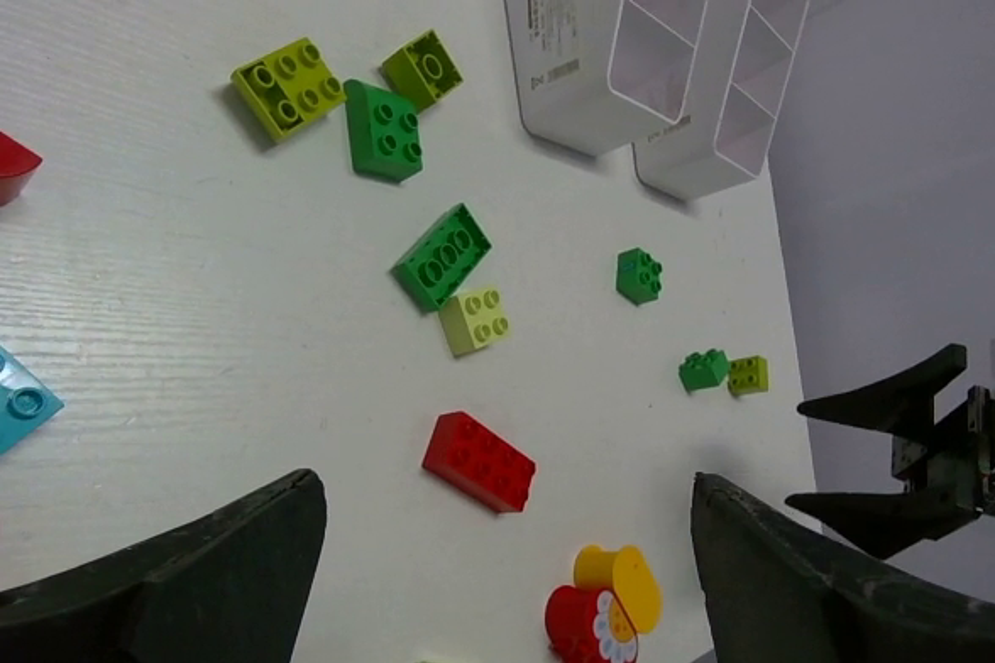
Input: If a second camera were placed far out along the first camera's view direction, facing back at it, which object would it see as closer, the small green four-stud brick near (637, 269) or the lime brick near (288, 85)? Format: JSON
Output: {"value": "the small green four-stud brick"}
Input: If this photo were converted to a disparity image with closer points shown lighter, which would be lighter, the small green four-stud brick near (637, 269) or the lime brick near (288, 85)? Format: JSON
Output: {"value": "the lime brick"}
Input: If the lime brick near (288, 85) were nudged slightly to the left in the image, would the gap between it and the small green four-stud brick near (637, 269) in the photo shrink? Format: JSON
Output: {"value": "no"}
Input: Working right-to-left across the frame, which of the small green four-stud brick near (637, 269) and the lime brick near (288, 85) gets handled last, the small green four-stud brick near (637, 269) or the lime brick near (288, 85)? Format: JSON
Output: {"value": "the lime brick"}
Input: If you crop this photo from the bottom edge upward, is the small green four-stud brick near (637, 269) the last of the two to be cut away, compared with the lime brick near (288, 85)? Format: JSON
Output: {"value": "no"}
